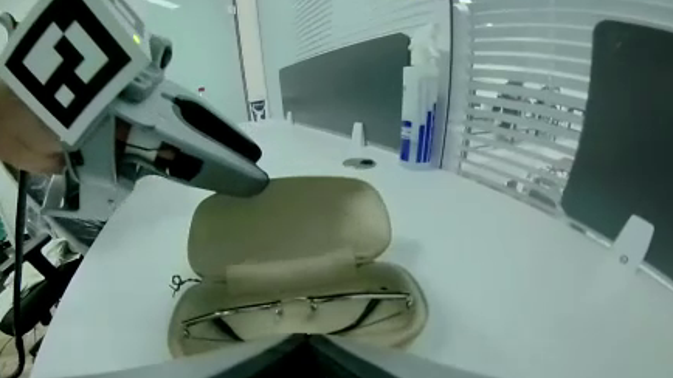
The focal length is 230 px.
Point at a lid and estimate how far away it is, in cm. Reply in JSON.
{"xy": [301, 216], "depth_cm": 19.4}
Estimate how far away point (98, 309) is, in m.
0.180
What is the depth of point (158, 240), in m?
0.280
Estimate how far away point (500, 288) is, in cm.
16.8
